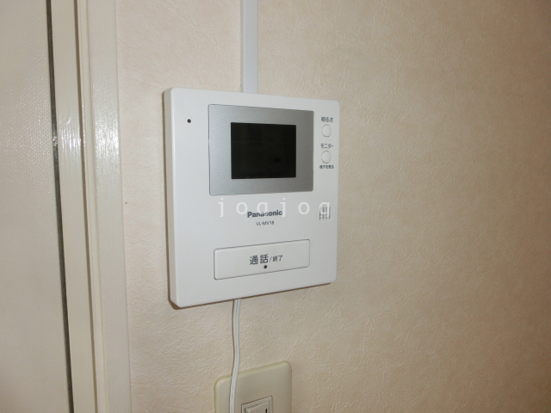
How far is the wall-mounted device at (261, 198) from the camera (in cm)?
29.4
